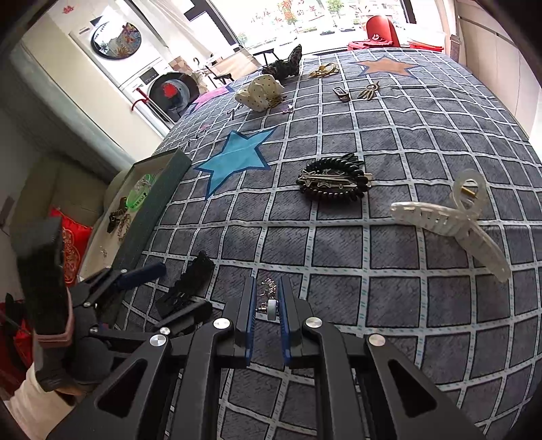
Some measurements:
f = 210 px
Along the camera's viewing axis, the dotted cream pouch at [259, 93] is 28.5 cm out.
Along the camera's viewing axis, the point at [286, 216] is 18.0 cm out.
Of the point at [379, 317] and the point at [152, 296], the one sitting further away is the point at [152, 296].
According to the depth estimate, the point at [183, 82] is 141.1 cm from the camera.
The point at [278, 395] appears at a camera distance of 11.0 cm.
